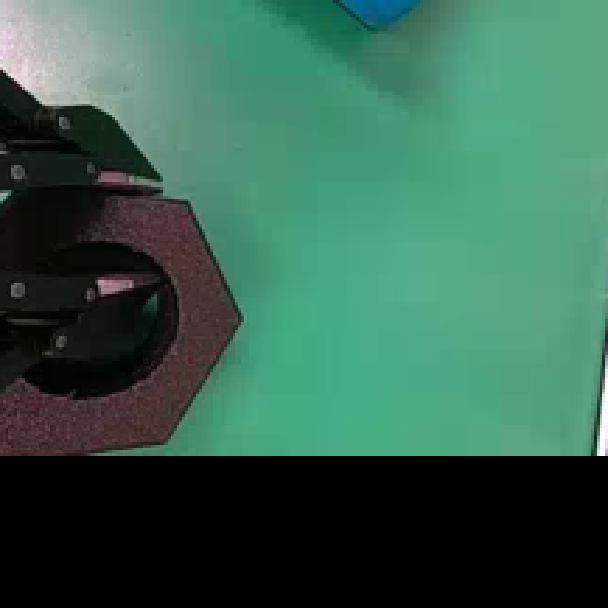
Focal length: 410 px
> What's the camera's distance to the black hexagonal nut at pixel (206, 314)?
Relative to the camera, the black hexagonal nut at pixel (206, 314) sits at a depth of 0.157 meters.
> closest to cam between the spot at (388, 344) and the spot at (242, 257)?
Checking the spot at (388, 344) against the spot at (242, 257), the one with less depth is the spot at (242, 257).
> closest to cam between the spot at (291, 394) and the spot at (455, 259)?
Between the spot at (291, 394) and the spot at (455, 259), the one more in the foreground is the spot at (291, 394).
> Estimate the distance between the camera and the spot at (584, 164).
The spot at (584, 164) sits 0.387 meters from the camera.
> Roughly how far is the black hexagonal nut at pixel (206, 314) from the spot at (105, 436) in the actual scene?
The segment joining the black hexagonal nut at pixel (206, 314) and the spot at (105, 436) has a length of 0.050 meters.
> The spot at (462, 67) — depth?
The photo places the spot at (462, 67) at a depth of 0.311 meters.
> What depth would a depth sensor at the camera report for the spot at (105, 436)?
The spot at (105, 436) appears at a camera distance of 0.136 meters.
